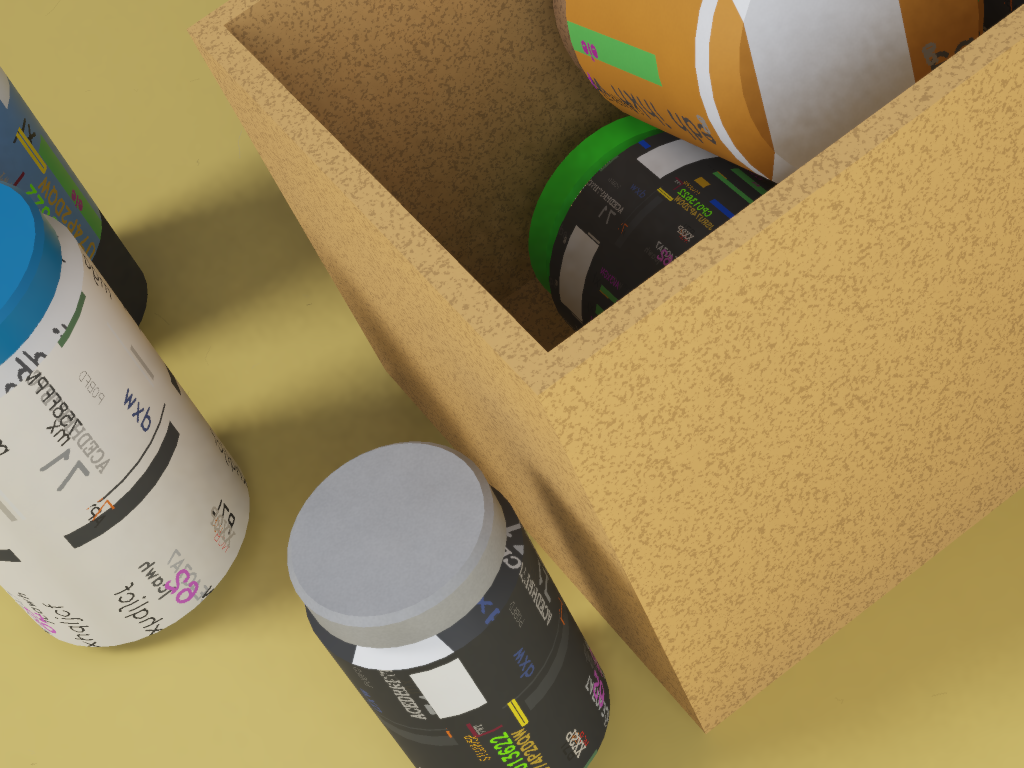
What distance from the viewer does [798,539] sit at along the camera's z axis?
0.55 m

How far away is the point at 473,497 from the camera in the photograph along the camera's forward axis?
1.707 feet

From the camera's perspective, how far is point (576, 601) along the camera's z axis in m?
0.63

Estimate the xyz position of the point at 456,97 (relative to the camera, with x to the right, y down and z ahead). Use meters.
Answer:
(-0.018, -0.095, 0.650)

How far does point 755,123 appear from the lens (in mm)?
532

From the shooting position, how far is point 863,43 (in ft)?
1.76

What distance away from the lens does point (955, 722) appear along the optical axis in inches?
22.15

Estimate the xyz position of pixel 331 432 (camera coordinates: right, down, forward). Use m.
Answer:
(-0.065, 0.017, 0.706)

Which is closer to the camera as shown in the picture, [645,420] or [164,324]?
[645,420]

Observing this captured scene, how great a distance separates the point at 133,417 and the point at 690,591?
19.1 cm

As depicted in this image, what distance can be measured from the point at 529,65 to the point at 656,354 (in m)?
0.21

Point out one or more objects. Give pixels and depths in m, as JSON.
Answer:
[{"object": "jar", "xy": [446, 614], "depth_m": 0.509}]

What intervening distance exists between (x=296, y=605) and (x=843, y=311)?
0.24m

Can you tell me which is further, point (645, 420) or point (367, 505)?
point (367, 505)

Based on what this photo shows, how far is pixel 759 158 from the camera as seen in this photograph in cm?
54.0

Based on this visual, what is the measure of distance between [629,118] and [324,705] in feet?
0.71

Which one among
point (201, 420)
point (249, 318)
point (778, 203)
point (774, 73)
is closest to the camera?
point (778, 203)

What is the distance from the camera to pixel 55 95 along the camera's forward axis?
88.3 centimetres
